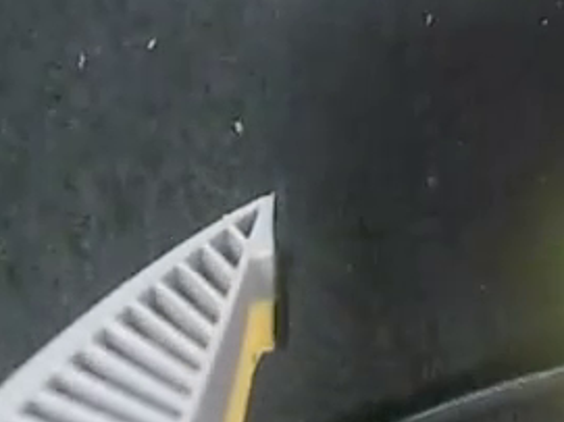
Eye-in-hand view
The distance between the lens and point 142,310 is 4.1 in.
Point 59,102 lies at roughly 5.6 in from the camera.
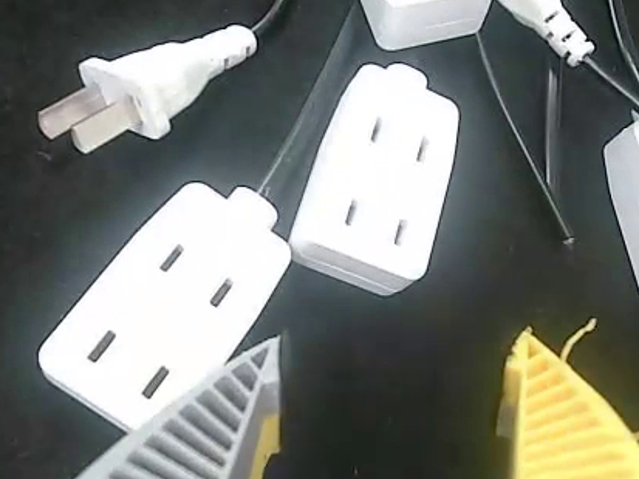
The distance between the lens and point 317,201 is 6.0 in.
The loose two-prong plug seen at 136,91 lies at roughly 5.9 in from the camera.
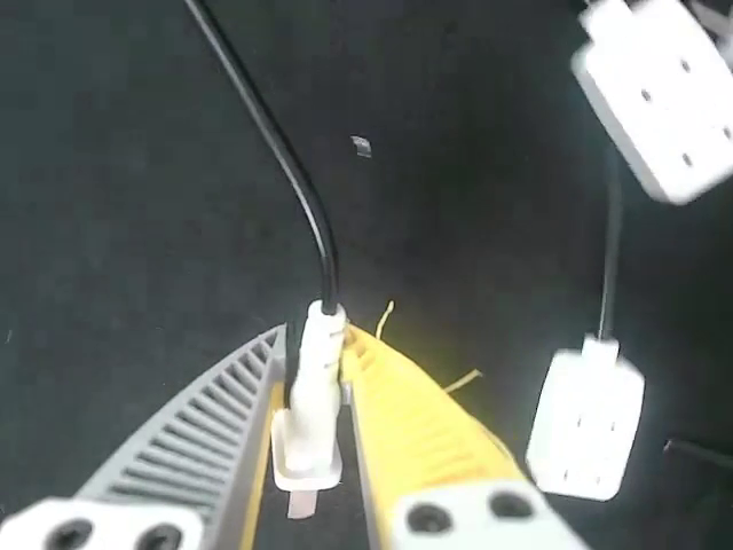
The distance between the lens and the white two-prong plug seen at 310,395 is 4.8 in.
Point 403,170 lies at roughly 6.5 in from the camera.
